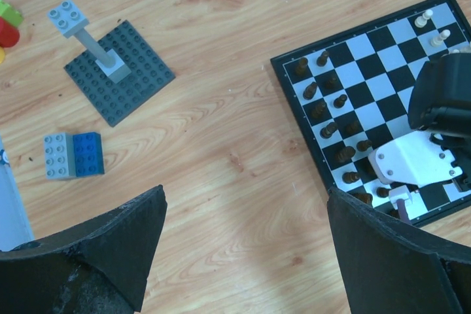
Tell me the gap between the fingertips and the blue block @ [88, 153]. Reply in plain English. About 35.8 centimetres straight-line.
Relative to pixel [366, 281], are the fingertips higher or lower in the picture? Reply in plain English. The fingertips are higher in the picture.
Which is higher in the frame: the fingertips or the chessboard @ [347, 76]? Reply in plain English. The chessboard @ [347, 76] is higher in the frame.
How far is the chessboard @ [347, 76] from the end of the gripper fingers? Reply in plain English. Close to 35.2 centimetres.
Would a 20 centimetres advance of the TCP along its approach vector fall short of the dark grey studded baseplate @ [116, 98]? Yes
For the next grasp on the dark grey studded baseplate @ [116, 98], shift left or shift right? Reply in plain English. Pretty sure it's left.
